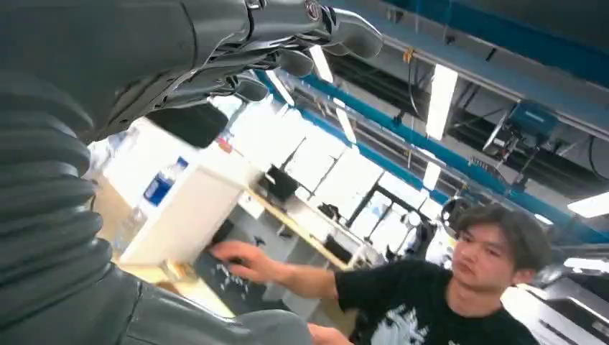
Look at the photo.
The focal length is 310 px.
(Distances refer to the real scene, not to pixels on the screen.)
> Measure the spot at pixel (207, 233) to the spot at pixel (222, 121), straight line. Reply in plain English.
Close to 26.8 cm.
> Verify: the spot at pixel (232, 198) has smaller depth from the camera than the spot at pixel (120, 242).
no
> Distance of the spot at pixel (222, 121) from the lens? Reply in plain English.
The spot at pixel (222, 121) sits about 73.2 cm away.
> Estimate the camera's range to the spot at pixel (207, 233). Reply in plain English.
Around 73.1 cm.
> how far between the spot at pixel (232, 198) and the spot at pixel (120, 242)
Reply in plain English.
Looks like 24.2 cm.
